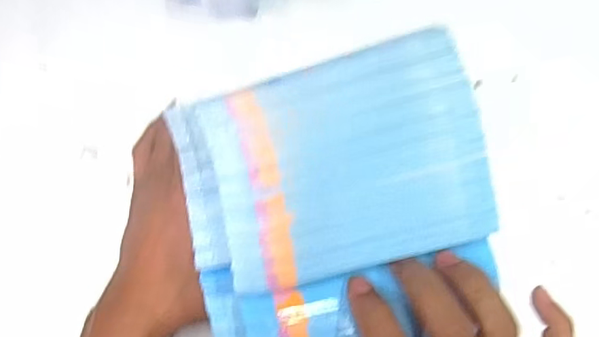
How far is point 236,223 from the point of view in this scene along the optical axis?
0.23 metres

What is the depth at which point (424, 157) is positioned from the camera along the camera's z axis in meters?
0.24

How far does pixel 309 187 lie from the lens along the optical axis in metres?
0.24

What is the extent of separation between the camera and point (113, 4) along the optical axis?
0.41 m

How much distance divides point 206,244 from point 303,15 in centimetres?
21.2

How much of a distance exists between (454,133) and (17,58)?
1.031ft

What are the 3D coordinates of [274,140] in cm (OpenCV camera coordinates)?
(-1.1, -1.2, 24.1)

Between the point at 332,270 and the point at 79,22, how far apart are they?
28.8 cm

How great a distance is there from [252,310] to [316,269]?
0.04 metres

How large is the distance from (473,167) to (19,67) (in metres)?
0.32

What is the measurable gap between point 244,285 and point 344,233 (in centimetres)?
5.2

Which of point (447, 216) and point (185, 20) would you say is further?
point (185, 20)

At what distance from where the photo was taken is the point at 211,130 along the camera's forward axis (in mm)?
244

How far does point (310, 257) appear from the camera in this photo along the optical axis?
0.23m

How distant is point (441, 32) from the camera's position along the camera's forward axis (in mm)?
253

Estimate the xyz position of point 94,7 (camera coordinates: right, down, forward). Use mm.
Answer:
(-149, -116, 408)

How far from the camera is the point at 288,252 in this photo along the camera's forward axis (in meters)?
0.23

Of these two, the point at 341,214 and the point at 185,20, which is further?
the point at 185,20

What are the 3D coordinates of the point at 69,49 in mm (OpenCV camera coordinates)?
(-164, -83, 398)

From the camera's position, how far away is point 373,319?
0.22 m
